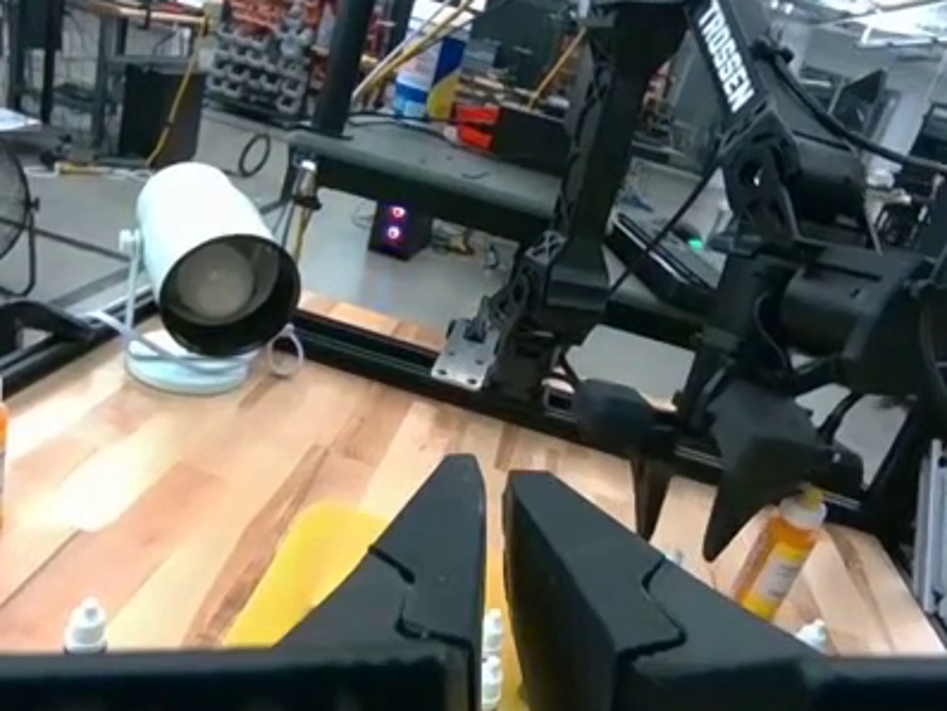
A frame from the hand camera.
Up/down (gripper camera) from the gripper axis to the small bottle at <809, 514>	Down.
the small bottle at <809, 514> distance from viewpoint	46.3 centimetres.
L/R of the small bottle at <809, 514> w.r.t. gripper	Right.
